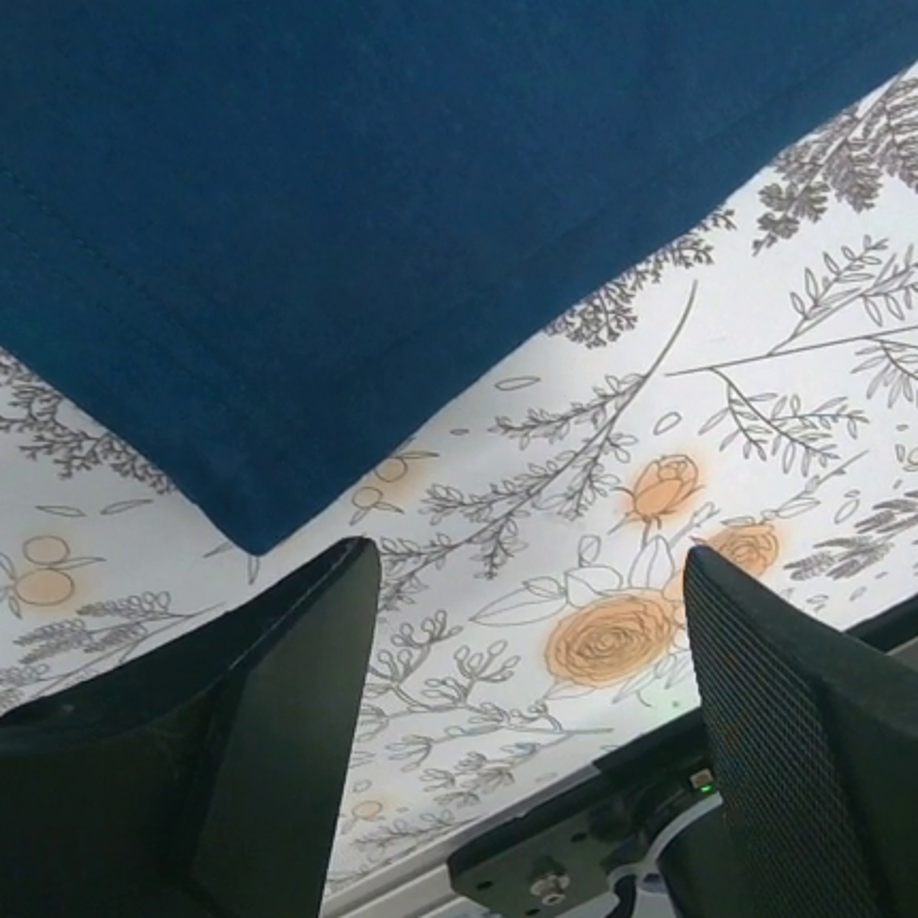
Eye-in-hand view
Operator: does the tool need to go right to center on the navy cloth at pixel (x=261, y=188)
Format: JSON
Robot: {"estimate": false}
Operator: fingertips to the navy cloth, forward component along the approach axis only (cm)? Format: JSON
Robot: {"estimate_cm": 3.8}
